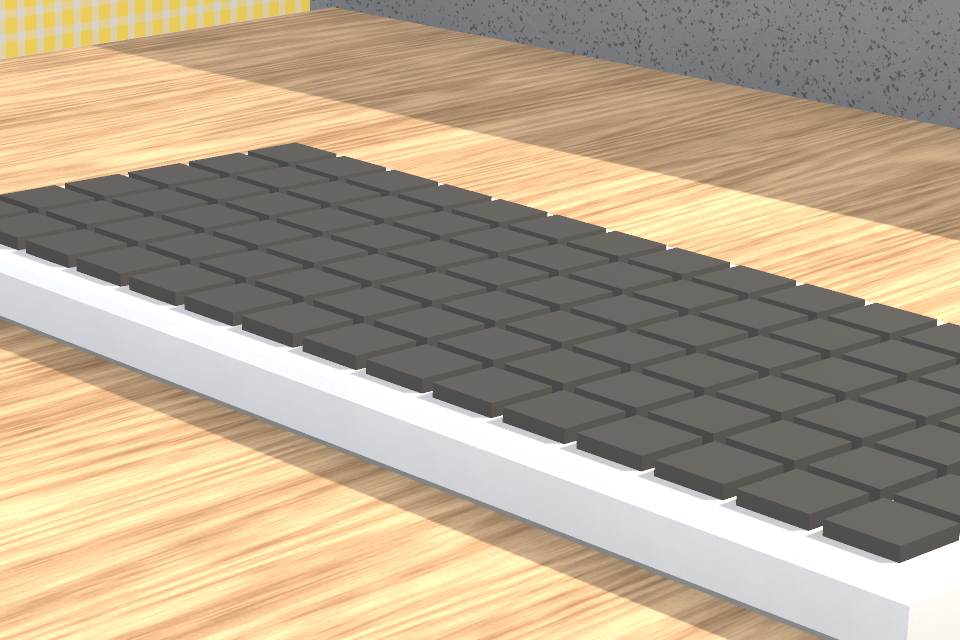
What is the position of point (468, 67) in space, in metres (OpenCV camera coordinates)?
(-0.004, -0.083, 0.899)

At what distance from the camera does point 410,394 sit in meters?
0.522

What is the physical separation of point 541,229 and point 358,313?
0.082 m

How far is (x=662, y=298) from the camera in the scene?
0.580 m

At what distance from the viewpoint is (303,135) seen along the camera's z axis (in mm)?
796

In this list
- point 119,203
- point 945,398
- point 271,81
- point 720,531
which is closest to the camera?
point 720,531

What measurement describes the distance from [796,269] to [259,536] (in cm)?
22.2

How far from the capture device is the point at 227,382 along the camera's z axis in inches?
21.67

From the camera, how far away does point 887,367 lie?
53.7 centimetres

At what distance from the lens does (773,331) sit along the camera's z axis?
55.8cm

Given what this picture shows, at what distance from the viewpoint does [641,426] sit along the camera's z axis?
49.8 cm

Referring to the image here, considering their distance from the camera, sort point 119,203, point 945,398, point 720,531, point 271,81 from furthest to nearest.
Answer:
1. point 271,81
2. point 119,203
3. point 945,398
4. point 720,531

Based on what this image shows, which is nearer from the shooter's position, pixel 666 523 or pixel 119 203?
pixel 666 523

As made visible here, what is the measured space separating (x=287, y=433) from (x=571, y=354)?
0.191ft

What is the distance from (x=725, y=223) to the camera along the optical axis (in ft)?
2.332

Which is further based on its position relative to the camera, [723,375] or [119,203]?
[119,203]

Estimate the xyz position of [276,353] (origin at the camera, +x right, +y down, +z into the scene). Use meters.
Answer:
(-0.040, 0.007, 0.545)

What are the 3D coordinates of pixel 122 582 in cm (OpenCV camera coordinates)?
(-6.1, 4.5, 46.4)

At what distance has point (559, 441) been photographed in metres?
0.497

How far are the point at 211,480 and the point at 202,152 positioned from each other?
0.271 metres

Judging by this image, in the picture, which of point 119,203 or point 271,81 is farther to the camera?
point 271,81

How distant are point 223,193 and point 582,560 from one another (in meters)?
0.207

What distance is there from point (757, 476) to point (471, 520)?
5.5 centimetres
